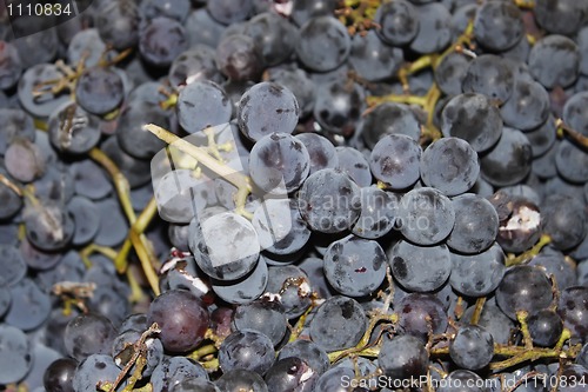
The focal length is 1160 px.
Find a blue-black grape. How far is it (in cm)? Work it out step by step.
Position in the image: (329, 201)
Edge pixels: (314, 173), (345, 228)
Size in the image = √((345 − 314)² + (228 − 173)²) = 63 px
Real size ≈ 1.5 cm
Depth = focal length × real size ÷ size in the image = 1160 × 1.5 ÷ 63 = 27.6 cm
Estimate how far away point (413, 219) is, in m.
0.28
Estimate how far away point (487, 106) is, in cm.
30.5
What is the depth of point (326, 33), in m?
0.33
